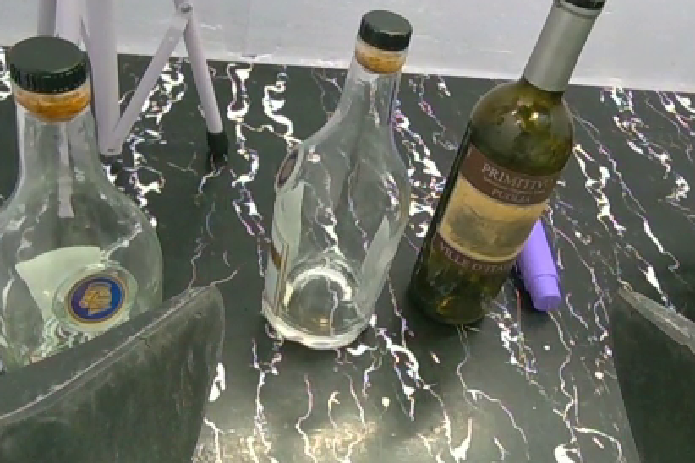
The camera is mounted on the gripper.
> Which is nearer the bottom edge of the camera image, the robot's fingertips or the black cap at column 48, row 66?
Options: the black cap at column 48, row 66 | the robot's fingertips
the robot's fingertips
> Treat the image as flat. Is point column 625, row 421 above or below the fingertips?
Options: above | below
below
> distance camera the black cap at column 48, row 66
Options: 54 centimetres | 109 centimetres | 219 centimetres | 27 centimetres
27 centimetres
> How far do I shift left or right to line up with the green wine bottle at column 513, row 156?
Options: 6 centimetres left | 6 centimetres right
6 centimetres right
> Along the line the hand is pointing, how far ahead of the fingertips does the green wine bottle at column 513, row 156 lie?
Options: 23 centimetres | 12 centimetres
23 centimetres
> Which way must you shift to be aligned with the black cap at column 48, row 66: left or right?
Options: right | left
left
